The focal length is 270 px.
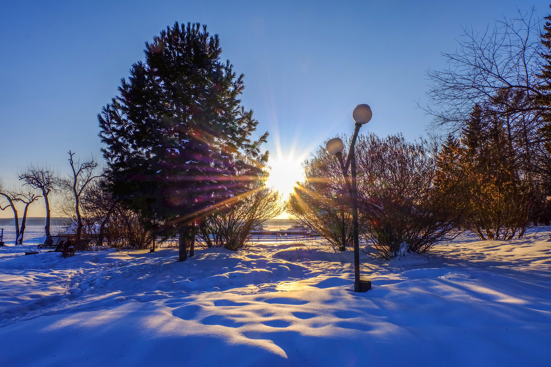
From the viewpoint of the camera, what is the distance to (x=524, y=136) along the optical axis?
5.32 metres

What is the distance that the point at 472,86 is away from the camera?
5.54 m

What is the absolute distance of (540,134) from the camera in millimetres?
5383

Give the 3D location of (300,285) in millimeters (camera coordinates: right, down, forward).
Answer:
(520, 2114, 5562)

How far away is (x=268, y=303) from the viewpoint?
385cm

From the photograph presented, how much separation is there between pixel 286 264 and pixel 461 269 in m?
4.99

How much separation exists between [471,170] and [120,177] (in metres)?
10.3

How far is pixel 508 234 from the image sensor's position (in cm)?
1194

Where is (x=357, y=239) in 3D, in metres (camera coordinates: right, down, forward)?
(1.45, 1.00, 4.75)

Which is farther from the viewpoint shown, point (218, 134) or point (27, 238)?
point (27, 238)

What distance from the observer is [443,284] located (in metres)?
4.35

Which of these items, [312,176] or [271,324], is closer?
[271,324]

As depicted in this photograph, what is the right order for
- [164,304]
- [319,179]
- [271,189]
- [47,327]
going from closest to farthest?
1. [47,327]
2. [164,304]
3. [319,179]
4. [271,189]

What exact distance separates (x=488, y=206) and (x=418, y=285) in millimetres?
9786

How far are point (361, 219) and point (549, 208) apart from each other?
1134 centimetres

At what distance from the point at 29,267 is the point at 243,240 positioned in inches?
328

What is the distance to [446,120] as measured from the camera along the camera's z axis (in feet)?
19.2

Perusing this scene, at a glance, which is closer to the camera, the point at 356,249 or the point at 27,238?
the point at 356,249

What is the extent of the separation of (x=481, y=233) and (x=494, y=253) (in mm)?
5239

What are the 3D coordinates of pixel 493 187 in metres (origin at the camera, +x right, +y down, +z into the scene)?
(9.09, 0.18, 11.14)

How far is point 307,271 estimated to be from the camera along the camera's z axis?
837 cm

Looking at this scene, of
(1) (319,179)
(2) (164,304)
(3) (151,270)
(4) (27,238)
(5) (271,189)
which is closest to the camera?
(2) (164,304)

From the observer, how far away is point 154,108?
9562 mm
